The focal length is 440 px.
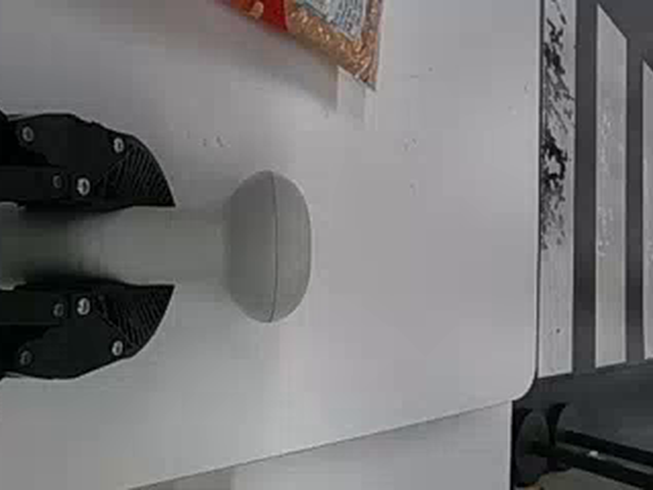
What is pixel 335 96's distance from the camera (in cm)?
29.5

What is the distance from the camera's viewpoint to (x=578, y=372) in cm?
244.8

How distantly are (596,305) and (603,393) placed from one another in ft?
1.732

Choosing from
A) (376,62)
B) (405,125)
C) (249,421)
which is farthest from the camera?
(405,125)

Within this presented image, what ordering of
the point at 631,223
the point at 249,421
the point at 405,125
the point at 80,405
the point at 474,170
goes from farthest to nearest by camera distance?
1. the point at 631,223
2. the point at 474,170
3. the point at 405,125
4. the point at 249,421
5. the point at 80,405

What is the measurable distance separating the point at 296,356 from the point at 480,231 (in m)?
0.224

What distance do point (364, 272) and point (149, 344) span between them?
5.91 inches

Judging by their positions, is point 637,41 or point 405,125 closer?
point 405,125

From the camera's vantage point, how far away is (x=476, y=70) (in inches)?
16.17

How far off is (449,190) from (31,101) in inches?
11.89

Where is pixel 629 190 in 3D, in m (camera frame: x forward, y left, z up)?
(3.094, -2.078, 0.373)

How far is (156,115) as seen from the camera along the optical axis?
8.52 inches

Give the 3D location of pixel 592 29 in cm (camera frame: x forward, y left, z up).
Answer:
(274.2, -162.8, 132.1)

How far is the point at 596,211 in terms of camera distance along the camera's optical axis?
2.684 m

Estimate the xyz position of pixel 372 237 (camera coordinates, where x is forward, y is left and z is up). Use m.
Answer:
(0.315, -0.032, 0.005)

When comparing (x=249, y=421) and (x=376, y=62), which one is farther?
(x=376, y=62)

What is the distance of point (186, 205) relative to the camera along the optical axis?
226 mm

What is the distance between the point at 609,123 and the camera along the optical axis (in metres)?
2.871

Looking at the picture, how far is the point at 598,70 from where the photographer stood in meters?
2.790

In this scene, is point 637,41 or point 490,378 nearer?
point 490,378

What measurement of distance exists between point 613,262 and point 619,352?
578mm

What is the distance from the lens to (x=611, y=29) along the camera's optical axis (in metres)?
2.966

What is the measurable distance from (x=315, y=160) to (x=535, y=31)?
14.44 inches
